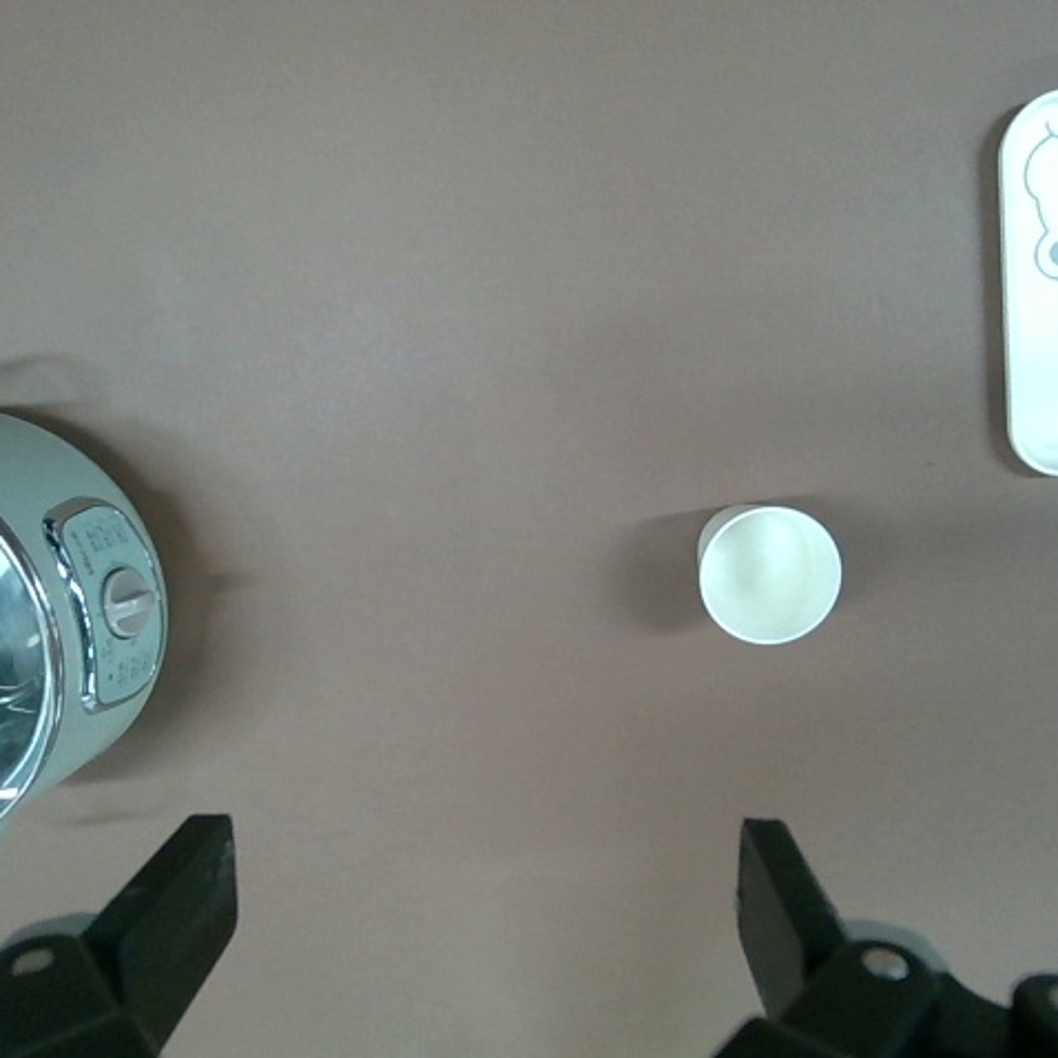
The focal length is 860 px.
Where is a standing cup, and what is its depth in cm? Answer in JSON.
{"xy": [771, 572], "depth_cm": 50.2}
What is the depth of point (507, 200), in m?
0.518
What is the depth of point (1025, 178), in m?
0.498
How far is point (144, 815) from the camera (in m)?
0.609
